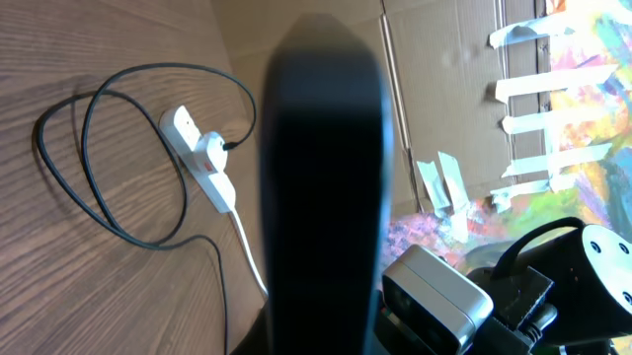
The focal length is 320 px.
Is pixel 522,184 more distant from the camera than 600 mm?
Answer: Yes.
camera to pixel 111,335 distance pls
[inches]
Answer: That's 11 in.
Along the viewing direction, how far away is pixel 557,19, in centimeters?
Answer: Looks like 85 cm.
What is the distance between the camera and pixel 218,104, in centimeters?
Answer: 72 cm or so.
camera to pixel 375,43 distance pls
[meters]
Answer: It's 0.88 m away.
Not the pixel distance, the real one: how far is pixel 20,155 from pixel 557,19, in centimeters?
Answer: Straight line: 114 cm.
